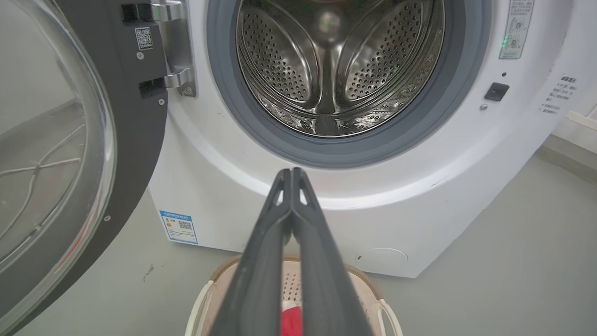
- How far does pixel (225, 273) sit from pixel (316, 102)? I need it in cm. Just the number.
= 53.7
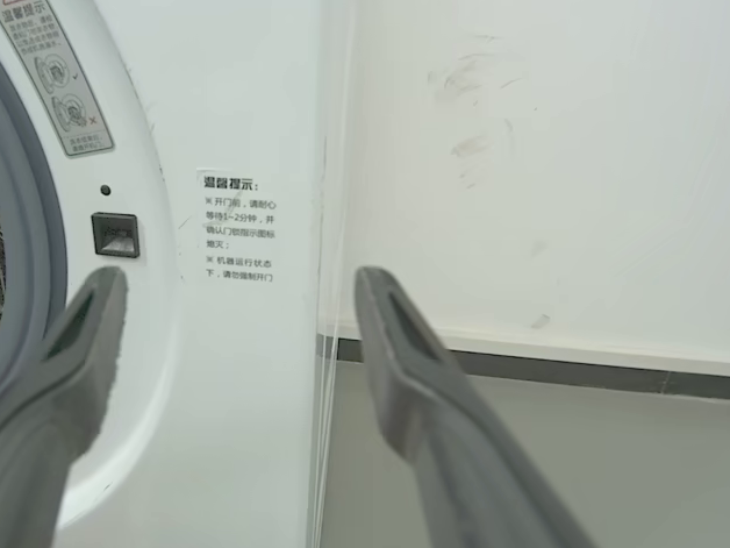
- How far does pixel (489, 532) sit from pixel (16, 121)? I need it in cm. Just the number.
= 25.9
